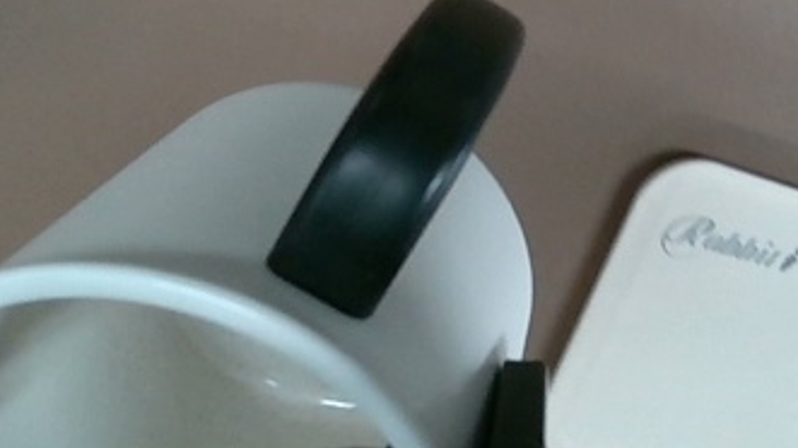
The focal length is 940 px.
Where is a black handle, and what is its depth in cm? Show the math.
Pixel: (406, 138)
Edges: (314, 294), (488, 3)
Span in pixels = sqrt((488 - 314)^2 + (294 - 3)^2) = 339 px
True span ≈ 4.4 cm
Distance = focal length * true span / span in pixels = 940 * 4.4 / 339 = 12.2 cm
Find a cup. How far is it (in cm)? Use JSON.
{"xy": [133, 348], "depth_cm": 19.5}
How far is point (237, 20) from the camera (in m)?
0.441
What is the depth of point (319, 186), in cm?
11.8
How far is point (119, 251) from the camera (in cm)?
11.6
